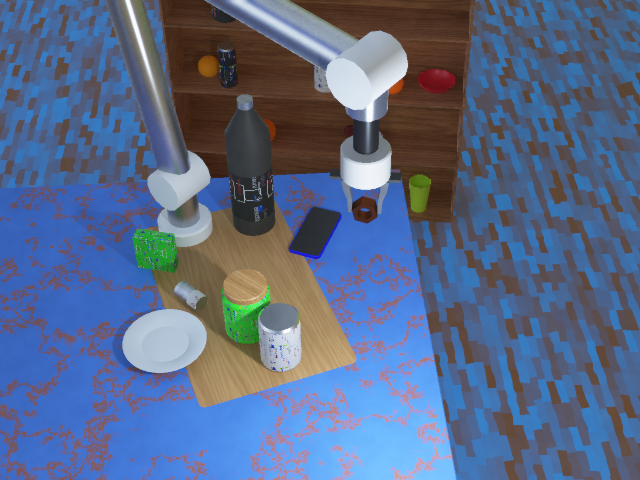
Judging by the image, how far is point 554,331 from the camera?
288.7cm

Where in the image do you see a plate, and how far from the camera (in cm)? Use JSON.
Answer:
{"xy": [164, 341], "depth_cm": 186.2}

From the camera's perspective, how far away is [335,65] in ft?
4.797

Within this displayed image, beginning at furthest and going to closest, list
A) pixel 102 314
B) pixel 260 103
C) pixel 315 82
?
pixel 260 103
pixel 315 82
pixel 102 314

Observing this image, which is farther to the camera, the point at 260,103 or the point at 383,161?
the point at 260,103

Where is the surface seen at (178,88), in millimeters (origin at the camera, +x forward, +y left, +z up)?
(3007, 422, 452)

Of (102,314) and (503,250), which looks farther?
(503,250)

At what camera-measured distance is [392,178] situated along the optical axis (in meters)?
1.621

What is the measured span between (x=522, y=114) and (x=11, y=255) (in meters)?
2.155

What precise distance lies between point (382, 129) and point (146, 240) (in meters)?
1.408

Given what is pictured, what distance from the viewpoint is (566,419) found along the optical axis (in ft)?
8.738

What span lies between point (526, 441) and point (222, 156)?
139.2cm

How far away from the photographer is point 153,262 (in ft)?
6.525

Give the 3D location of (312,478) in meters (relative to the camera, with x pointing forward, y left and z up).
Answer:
(1.649, 0.012, -0.390)

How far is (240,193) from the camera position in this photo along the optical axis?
6.558ft

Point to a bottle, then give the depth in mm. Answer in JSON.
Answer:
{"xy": [250, 170], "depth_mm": 1953}

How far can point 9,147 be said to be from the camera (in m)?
3.545

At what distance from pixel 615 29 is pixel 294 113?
5.209ft

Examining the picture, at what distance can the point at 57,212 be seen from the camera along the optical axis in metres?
2.134
